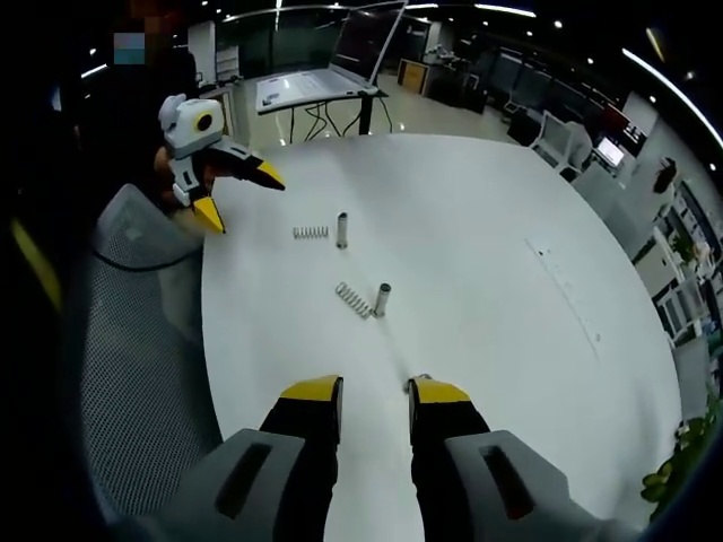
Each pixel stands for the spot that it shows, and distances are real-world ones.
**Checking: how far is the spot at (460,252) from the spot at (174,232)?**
about 45.1cm

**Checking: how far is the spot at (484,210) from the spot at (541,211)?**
about 22.0cm

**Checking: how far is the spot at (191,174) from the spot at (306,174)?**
about 26.7cm

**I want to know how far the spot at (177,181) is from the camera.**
about 19.0cm

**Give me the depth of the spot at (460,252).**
about 36.6cm

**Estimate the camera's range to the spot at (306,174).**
about 44.2cm

